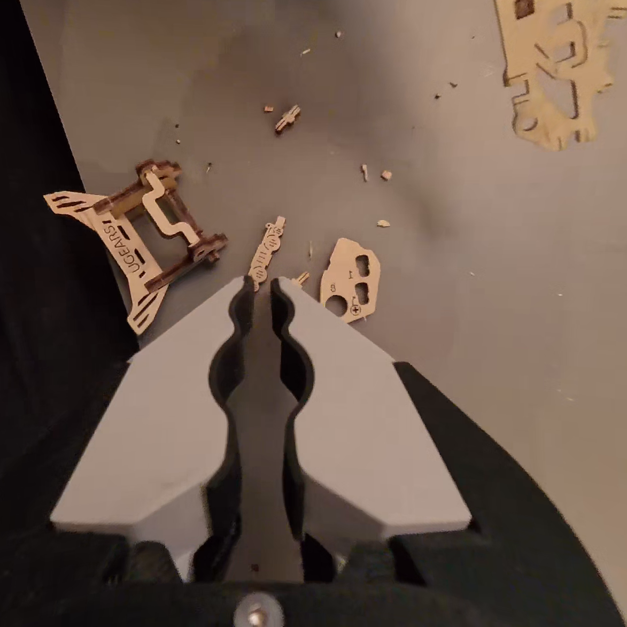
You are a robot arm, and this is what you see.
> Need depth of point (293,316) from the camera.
I'd estimate 11.2 cm.
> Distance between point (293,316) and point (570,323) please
Looks like 10.7 cm.
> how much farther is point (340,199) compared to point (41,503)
Approximately 10.1 cm.
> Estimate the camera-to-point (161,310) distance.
Looks like 15.5 cm.
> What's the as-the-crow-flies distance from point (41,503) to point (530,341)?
roughly 15.5 cm
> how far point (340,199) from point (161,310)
I'd say 7.8 cm.
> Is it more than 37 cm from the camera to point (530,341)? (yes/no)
No
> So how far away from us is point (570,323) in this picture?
16.3 cm from the camera.
